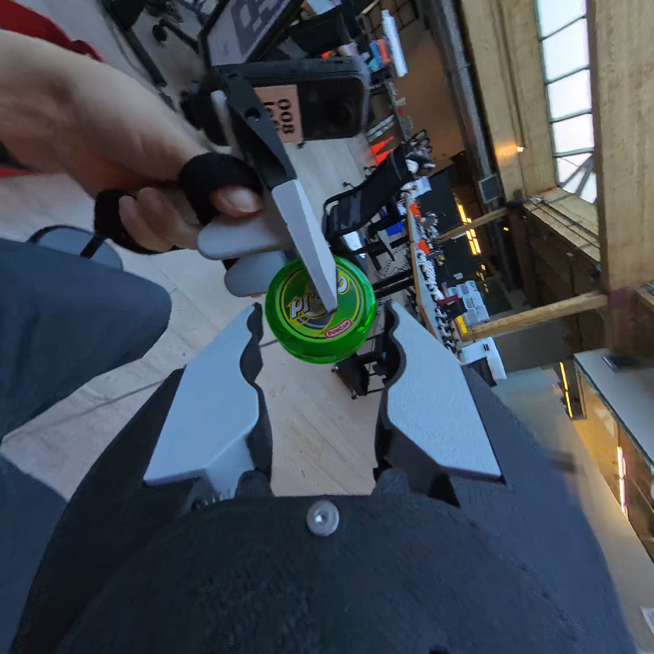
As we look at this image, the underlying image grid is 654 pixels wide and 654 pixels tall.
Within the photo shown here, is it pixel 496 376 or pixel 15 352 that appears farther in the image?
pixel 496 376

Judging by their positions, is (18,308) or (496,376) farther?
(496,376)

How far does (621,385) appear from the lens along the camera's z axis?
441.8 cm

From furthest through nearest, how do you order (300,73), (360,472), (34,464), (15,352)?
(360,472) → (34,464) → (15,352) → (300,73)

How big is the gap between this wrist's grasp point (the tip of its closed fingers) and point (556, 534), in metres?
0.123

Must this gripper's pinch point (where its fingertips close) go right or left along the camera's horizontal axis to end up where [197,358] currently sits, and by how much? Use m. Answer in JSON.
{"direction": "left", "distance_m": 0.044}

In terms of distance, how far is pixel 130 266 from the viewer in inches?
40.98

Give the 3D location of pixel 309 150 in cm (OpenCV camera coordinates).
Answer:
(-21.4, -210.8, 328.2)

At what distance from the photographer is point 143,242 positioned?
0.167m

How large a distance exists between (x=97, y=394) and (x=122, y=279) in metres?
0.605

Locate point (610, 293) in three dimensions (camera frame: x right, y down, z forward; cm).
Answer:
(429.1, -51.3, 415.2)

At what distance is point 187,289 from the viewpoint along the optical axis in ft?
4.025

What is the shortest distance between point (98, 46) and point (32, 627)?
6.589 feet

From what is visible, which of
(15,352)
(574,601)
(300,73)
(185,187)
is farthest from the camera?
(15,352)

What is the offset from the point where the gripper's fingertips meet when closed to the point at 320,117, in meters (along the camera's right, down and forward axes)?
(-0.003, -0.137, 0.043)

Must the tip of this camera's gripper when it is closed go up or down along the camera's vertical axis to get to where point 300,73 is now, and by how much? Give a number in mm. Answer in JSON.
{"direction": "up", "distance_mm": 148}

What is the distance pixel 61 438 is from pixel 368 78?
1032 millimetres

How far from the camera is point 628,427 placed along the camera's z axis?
3.955 m

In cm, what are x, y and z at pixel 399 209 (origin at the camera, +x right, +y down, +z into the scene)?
(109.0, -178.0, 415.1)

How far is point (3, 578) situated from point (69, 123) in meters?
0.381

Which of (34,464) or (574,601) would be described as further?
(34,464)

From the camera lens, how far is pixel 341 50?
2.094 m

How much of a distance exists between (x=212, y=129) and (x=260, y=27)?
1.985 ft

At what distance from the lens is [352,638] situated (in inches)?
1.49

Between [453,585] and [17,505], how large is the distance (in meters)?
0.424

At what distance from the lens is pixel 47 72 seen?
0.133 metres

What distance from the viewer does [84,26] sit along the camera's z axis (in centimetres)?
119.6
